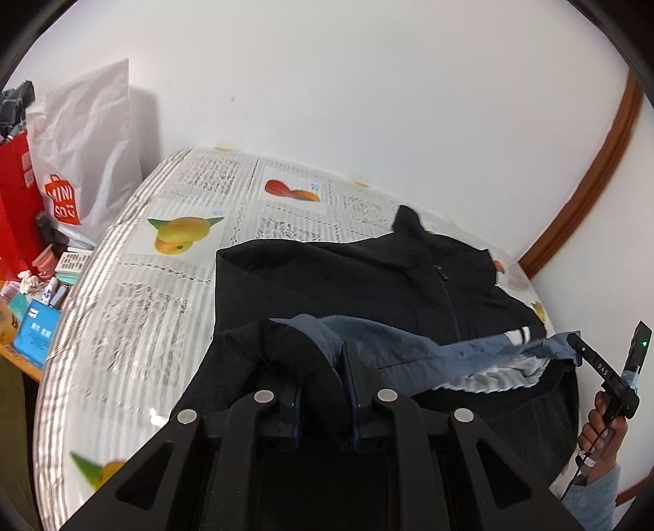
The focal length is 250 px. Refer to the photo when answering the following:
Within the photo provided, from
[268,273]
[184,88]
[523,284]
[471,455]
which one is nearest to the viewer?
[471,455]

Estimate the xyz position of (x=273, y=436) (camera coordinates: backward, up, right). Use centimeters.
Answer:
(-6.5, -4.7, -1.6)

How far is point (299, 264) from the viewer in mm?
244

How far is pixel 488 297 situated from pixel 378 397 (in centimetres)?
38.3

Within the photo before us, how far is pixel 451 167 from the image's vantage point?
402 mm

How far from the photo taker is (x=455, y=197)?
45.1 cm

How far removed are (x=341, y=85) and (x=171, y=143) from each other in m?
0.302

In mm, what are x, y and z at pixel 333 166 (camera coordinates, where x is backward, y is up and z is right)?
(-405, 203, 16)

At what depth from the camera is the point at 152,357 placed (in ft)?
0.480

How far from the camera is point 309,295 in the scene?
0.228 meters

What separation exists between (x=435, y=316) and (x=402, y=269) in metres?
0.071

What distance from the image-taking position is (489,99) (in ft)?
0.951

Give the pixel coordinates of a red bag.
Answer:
[16, 196]

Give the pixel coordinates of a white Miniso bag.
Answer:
(81, 163)

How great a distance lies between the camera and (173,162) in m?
0.294

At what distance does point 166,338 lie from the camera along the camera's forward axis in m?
0.160

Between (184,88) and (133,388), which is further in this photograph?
(184,88)

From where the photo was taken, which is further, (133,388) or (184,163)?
(184,163)

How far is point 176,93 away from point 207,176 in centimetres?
18.3

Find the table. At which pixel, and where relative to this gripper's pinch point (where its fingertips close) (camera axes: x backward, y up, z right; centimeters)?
(155, 294), offset (-4.4, 2.5, -14.1)
